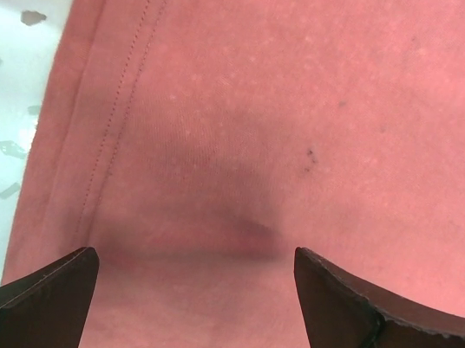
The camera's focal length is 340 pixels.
need to line the fingers up with the cloth seen at [225, 129], which way, left or right?
(A) left
(B) right
B
what's the forward distance to the cloth seen at [225, 129] from the fingertips along the approach axis
(A) 0.7 cm
(B) 2.3 cm
(C) 4.1 cm
(D) 1.3 cm
C
